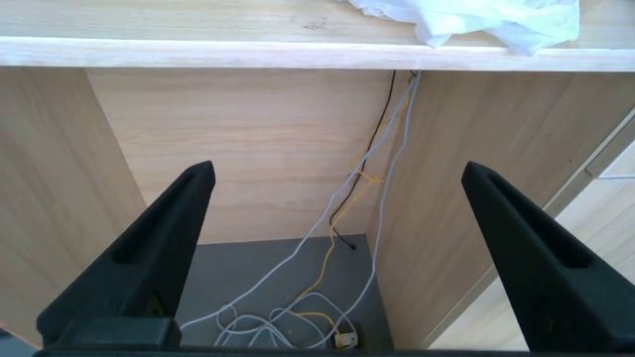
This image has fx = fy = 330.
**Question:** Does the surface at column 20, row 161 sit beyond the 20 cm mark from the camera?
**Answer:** yep

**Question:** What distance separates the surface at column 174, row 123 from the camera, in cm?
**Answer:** 78.9 cm

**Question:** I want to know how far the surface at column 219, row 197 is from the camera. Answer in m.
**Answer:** 1.000 m

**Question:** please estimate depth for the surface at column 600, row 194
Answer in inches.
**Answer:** 15.6 in

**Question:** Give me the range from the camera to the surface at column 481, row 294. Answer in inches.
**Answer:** 22.9 in

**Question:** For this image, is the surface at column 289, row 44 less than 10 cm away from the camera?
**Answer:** nope

